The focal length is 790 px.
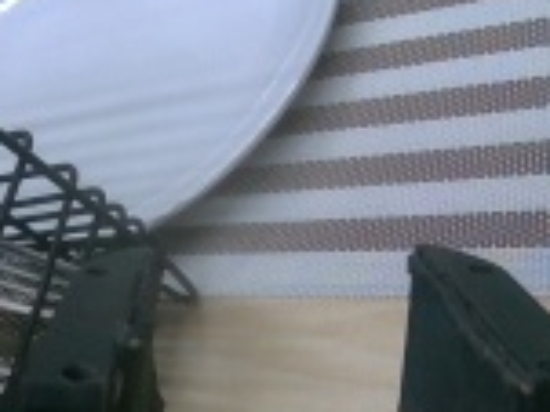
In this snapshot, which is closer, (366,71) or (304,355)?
(304,355)

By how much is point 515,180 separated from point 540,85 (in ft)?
0.107

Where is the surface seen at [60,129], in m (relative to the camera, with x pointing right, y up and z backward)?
(-0.091, 0.032, -0.331)

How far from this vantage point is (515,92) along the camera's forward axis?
9.72 inches

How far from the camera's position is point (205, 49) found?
313 millimetres

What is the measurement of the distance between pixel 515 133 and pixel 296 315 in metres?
0.084

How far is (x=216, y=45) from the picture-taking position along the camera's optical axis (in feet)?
1.020

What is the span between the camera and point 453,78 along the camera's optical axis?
0.854ft

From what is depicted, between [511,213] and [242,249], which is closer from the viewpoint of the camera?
[511,213]

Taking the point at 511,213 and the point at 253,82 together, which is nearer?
the point at 511,213

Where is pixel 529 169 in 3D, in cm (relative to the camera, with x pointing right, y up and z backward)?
(7.2, 1.0, -23.3)

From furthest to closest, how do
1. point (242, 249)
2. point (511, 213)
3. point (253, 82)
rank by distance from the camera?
point (253, 82) > point (242, 249) > point (511, 213)

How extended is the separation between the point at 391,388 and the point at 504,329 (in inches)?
5.67

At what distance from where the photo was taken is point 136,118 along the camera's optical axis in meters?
0.312

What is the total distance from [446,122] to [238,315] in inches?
3.49

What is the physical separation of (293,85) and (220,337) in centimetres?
8.5

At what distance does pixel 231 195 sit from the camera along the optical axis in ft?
0.909

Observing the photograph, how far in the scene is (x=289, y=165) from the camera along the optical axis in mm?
272

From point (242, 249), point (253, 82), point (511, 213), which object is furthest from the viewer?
point (253, 82)

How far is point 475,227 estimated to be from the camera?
23.1 centimetres

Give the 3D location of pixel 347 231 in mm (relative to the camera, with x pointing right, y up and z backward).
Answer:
(22, -8, -249)

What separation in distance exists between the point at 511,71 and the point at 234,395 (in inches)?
5.14

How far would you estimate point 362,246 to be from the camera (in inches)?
9.61
